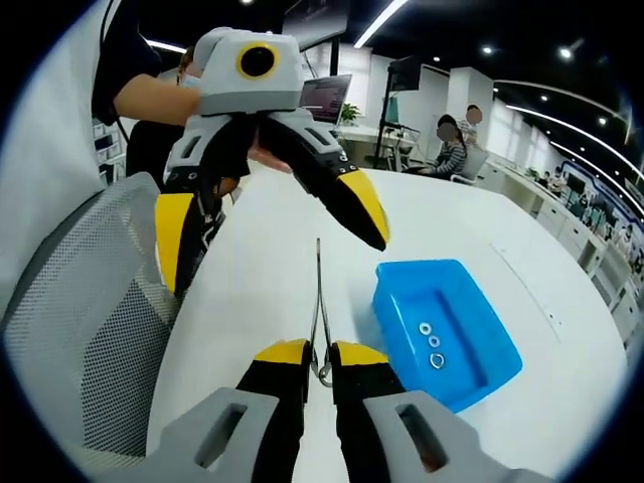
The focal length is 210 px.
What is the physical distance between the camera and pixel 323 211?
1.376 feet

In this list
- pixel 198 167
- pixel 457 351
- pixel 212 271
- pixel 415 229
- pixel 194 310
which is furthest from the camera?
pixel 415 229

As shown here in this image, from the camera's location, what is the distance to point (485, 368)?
0.152m

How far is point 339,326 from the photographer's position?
21.5 centimetres

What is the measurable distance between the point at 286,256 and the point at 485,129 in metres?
4.775

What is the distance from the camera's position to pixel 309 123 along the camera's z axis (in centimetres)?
14.1

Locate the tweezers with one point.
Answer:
(318,293)

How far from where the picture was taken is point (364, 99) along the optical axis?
3.470m

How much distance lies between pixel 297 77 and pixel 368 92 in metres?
4.501

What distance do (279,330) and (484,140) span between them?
15.923 ft

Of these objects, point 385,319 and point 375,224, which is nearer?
point 375,224

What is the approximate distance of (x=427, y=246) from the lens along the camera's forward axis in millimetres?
351

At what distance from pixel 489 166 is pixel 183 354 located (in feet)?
12.033

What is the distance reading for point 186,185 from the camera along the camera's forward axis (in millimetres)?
85

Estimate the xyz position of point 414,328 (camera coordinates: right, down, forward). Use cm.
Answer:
(10.2, 9.3, 21.1)

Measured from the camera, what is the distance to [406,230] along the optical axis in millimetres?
388

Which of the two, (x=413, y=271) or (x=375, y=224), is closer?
(x=375, y=224)

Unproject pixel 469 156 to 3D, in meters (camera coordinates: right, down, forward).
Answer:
(1.533, -0.937, 1.700)
